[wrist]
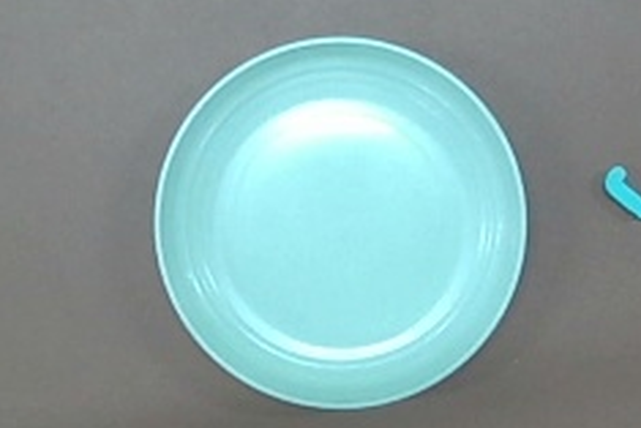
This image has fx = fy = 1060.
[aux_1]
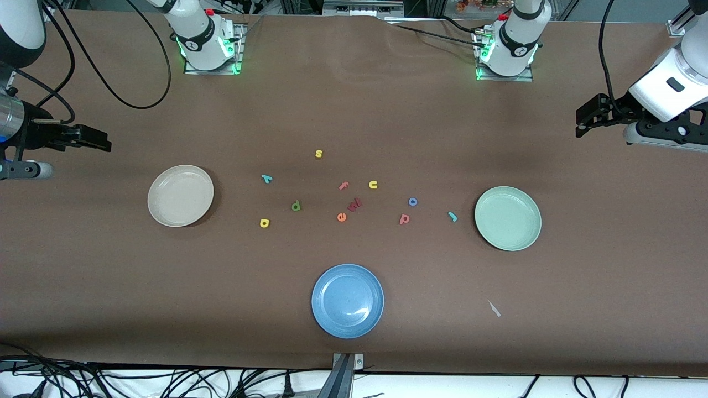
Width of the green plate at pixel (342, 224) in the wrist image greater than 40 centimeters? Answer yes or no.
No

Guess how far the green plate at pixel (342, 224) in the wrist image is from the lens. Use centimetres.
58.2 centimeters

